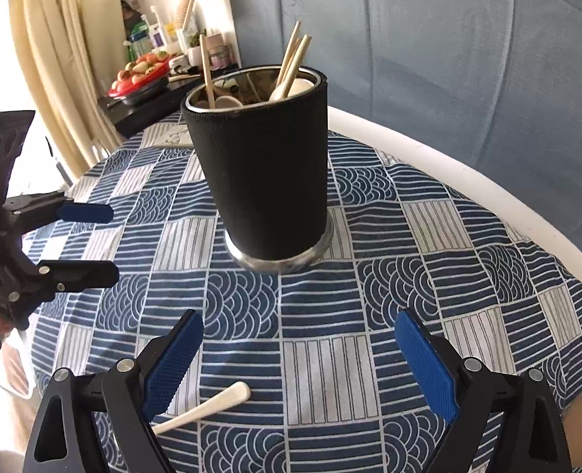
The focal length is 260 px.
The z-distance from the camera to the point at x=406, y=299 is 217 millimeters.
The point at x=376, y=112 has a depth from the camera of 386 millimeters.
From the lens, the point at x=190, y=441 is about 151 millimeters away.
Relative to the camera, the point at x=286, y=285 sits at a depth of 239 millimeters.
